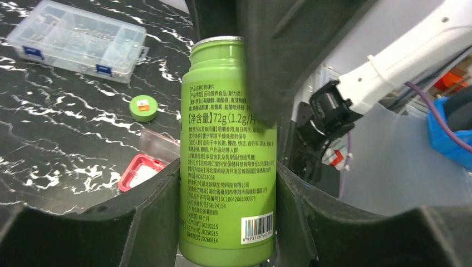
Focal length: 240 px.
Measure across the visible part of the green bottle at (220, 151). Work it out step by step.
True size ≈ 4.4 cm
Endpoints: (181, 151), (276, 152)
Size in the image = sqrt((276 - 181)^2 + (152 - 151)^2) = 95 px
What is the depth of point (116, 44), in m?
0.469
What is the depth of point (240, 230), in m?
0.100
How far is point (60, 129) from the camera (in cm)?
39.3
